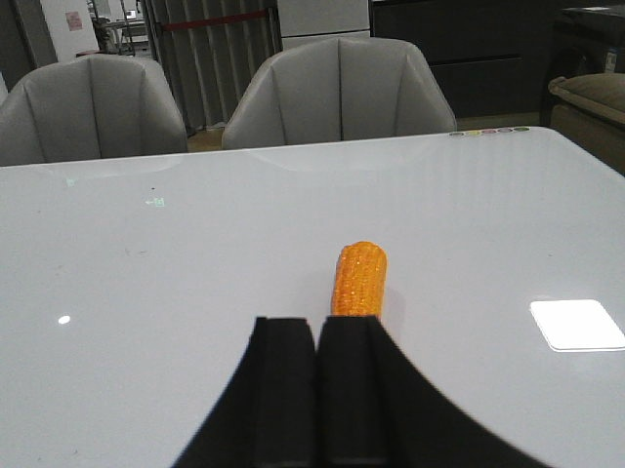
| the corn @ (358, 279) camera range | 396 millimetres. |
| more remote of pixel (151, 186) and pixel (410, 93) | Pixel (410, 93). |
| measured distance pixel (415, 58) to the corn @ (358, 279) | 706 millimetres. |
| distance camera to pixel (390, 297) | 439 millimetres. |
